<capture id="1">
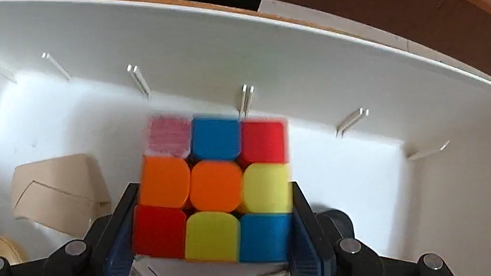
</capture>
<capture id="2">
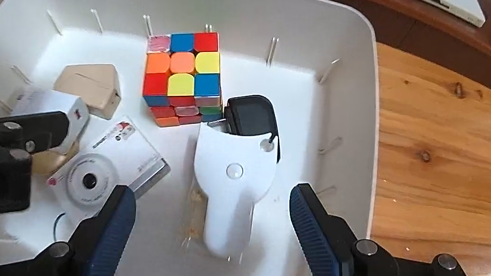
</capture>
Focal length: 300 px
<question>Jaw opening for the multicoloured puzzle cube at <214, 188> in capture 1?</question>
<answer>My estimate is 5.5cm.</answer>
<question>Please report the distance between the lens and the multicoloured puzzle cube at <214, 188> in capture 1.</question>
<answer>It's 10.3cm away.</answer>
